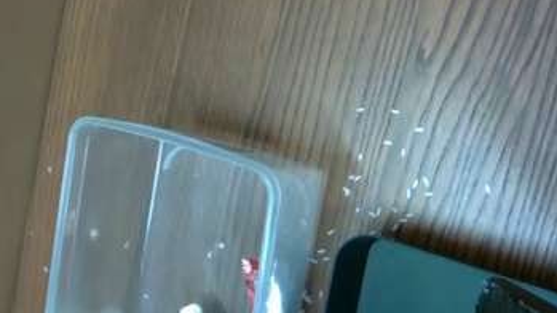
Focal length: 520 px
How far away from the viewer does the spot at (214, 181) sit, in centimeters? 43.9 cm.
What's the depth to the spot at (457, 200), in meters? 0.353 m.
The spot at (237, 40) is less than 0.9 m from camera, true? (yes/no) Yes.
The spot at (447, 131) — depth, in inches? 13.9 in.
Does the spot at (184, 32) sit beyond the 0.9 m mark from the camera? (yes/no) No.
